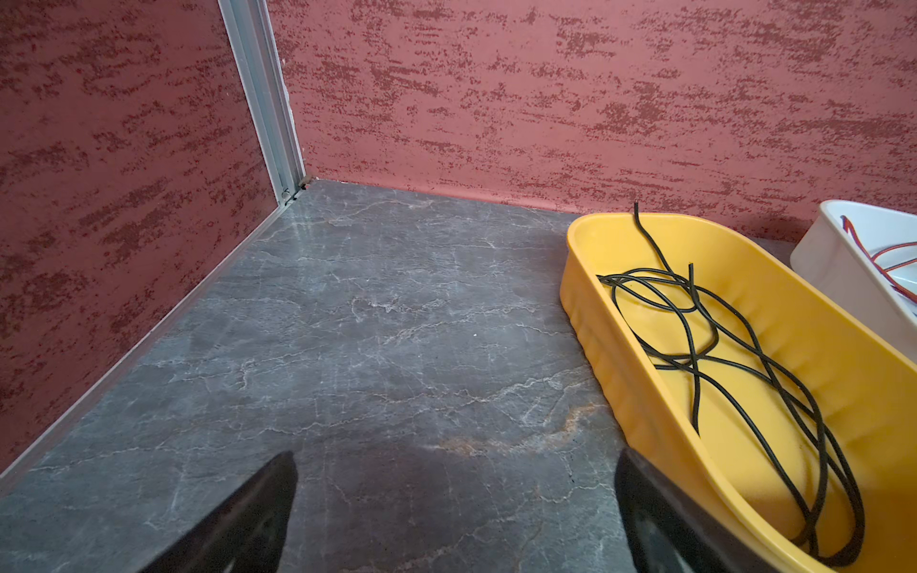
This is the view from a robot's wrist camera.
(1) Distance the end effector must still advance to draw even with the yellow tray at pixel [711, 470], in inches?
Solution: 1.1 inches.
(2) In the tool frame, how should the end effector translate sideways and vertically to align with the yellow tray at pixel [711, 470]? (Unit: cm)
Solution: Right by 11.1 centimeters, down by 4.0 centimeters.
